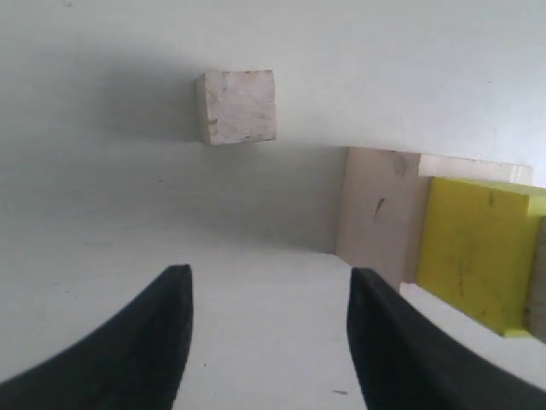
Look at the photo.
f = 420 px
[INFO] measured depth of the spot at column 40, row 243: 24.6 cm
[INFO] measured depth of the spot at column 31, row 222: 24.3 cm
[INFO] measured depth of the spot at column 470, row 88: 32.8 cm
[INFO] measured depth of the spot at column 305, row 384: 31.7 cm
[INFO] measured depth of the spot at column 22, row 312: 24.8 cm
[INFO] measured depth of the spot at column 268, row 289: 29.6 cm
